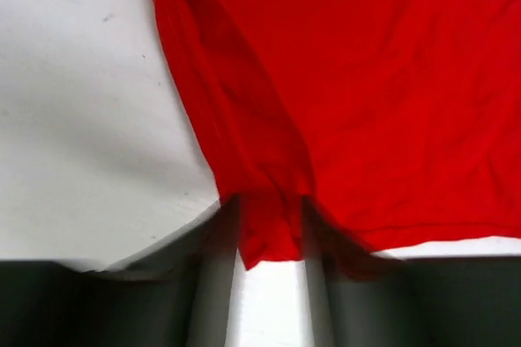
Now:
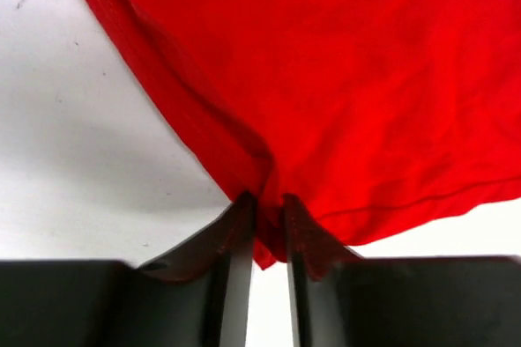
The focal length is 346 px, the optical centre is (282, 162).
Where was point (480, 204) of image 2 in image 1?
[434, 240]
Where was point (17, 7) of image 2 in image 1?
[104, 20]
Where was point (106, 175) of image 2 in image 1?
[136, 168]
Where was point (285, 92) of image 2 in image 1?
[299, 124]
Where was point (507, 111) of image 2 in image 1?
[462, 167]
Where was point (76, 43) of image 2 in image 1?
[143, 55]
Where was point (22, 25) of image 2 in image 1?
[104, 34]
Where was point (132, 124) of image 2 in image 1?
[171, 128]
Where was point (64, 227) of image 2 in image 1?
[86, 209]
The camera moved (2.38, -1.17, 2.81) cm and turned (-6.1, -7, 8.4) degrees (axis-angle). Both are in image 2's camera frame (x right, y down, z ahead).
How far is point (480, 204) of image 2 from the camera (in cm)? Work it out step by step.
In image 1: (434, 240)
Lens distortion: small
With the camera's turn undone = (434, 240) rotated by (6.1, 7, -8.4) degrees = (492, 179)
Disparity in y = 179 - 204 = -25 px
Pixels from centre = 179 - 162 = 17 px
Depth = (focal length * move down - pixels from centre * move ahead) / disparity = (346 * (-1.17) - 17 * 2.81) / (-25) = (-404.82 - 47.77) / (-25) = -452.59 / (-25) = 18.1 cm
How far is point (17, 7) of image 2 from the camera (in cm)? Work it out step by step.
In image 1: (104, 20)
Lens distortion: small
With the camera's turn undone = (104, 20) rotated by (6.1, 7, -8.4) degrees = (127, 9)
Disparity in x = 127 - 17 = 110 px
Pixels from centre = 127 - 282 = -155 px
Depth = (focal length * move right - pixels from centre * move ahead) / disparity = (346 * 2.38 - (-155) * 2.81) / 110 = (823.48 - (-435.55)) / 110 = 1259.03 / 110 = 11.4 cm
